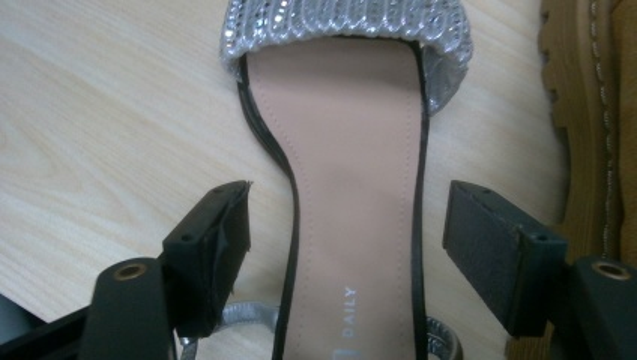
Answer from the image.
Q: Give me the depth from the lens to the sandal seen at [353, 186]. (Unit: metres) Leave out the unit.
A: 0.128
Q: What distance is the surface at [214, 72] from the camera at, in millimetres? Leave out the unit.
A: 160
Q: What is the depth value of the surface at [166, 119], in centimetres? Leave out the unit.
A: 15.8
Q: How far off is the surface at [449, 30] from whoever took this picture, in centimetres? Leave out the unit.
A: 11.1
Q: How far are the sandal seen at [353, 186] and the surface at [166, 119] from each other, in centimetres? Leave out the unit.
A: 9.8
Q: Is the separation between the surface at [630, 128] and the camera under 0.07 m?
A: No.
